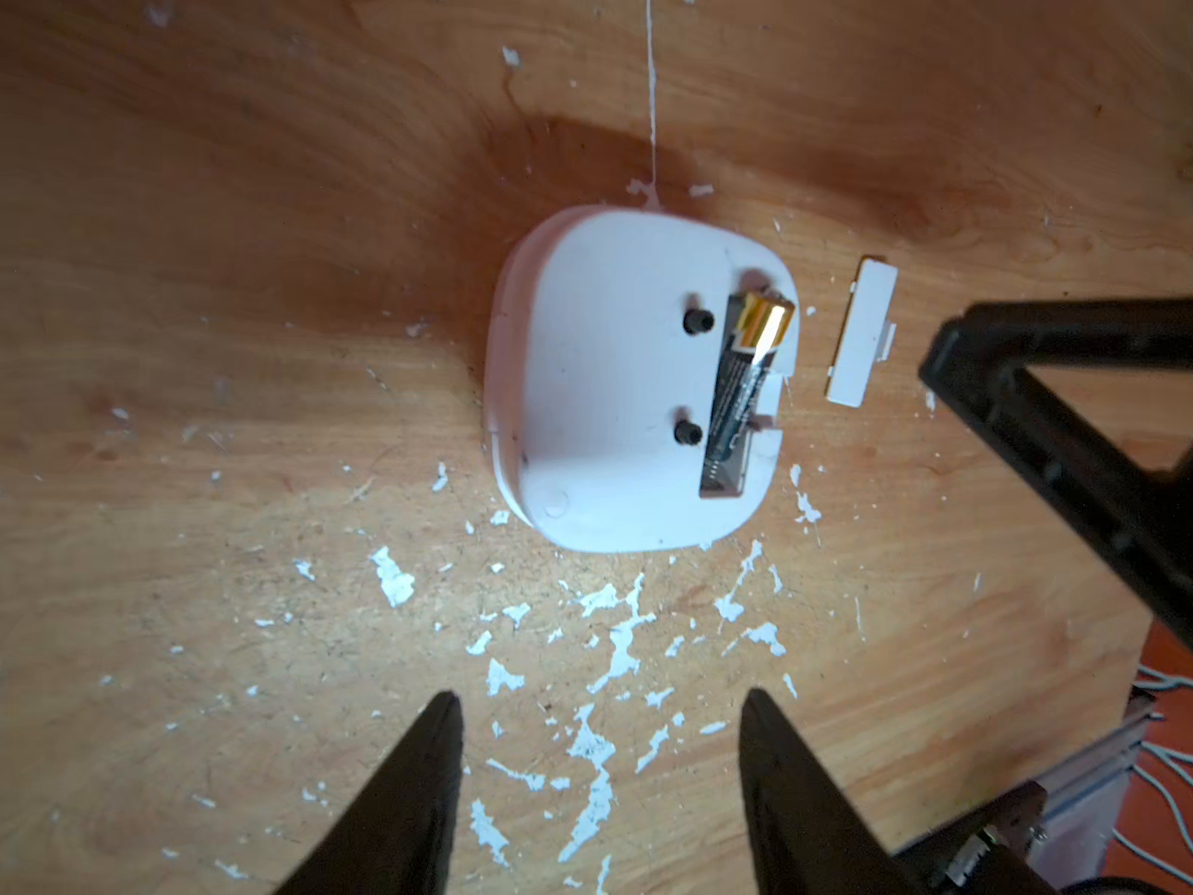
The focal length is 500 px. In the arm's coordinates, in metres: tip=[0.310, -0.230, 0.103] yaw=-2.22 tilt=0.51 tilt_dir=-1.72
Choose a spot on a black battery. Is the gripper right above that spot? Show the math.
Black battery: pixel (743, 389)
Going straight down, the gripper lands at: (490, 541)
Error right in the image: about 0.065 m
Error up in the image: about 0.049 m
Image right, in the arm's axes = (cos(yaw), sin(yaw)) = (cos(-2.22), sin(-2.22)) = (-0.605, -0.797)
Image up, in the arm's axes = (-sin(yaw), cos(yaw)) = (0.797, -0.605)
Move = error right * image right + error up * image up = 0.065 * (-0.605, -0.797) + 0.049 * (0.797, -0.605) = (0.000, -0.081) m
Goal = tip + move = (0.310, -0.230) + (0.000, -0.081) = (0.310, -0.311) m
Distance to move = sqrt(0.000^2 + (-0.081)^2) = 0.081 m
Lined up (within 0.02 m)? 0.081 >= 0.02, so no
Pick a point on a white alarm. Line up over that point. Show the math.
White alarm: pixel (597, 389)
Going straight down, the gripper lands at: (490, 541)
Error right in the image: about 0.021 m
Error up in the image: about 0.052 m
Image right, in the arm's axes = (cos(yaw), sin(yaw)) = (cos(-2.22), sin(-2.22)) = (-0.605, -0.797)
Image up, in the arm's axes = (-sin(yaw), cos(yaw)) = (0.797, -0.605)
Move = error right * image right + error up * image up = 0.021 * (-0.605, -0.797) + 0.052 * (0.797, -0.605) = (0.029, -0.048) m
Goal = tip + move = (0.310, -0.230) + (0.029, -0.048) = (0.339, -0.278) m
Distance to move = sqrt(0.029^2 + (-0.048)^2) = 0.056 m
Lined up to begin with (within 0.02 m)? 0.056 >= 0.02, so no
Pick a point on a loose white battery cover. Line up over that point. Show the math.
Loose white battery cover: pixel (858, 333)
Going straight down, the gripper lands at: (490, 541)
Error right in the image: about 0.161 m
Error up in the image: about 0.061 m
Image right, in the arm's axes = (cos(yaw), sin(yaw)) = (cos(-2.22), sin(-2.22)) = (-0.605, -0.797)
Image up, in the arm's axes = (-sin(yaw), cos(yaw)) = (0.797, -0.605)
Move = error right * image right + error up * image up = 0.161 * (-0.605, -0.797) + 0.061 * (0.797, -0.605) = (-0.049, -0.165) m
Goal = tip + move = (0.310, -0.230) + (-0.049, -0.165) = (0.261, -0.395) m
Distance to move = sqrt((-0.049)^2 + (-0.165)^2) = 0.172 m
Lined up to begin with (within 0.02 m)? 0.172 >= 0.02, so no
